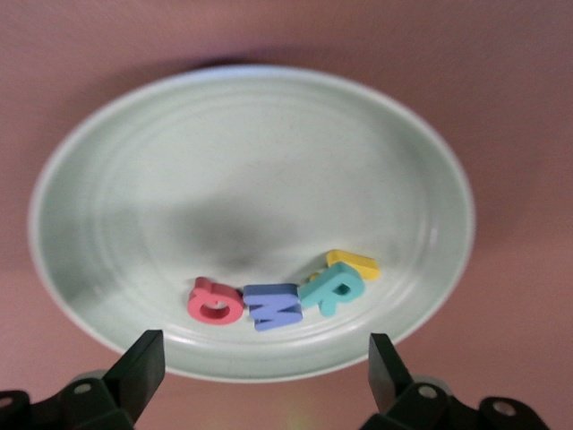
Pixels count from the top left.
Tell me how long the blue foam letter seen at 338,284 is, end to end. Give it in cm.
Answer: 3.4
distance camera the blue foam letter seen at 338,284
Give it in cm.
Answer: 18.6
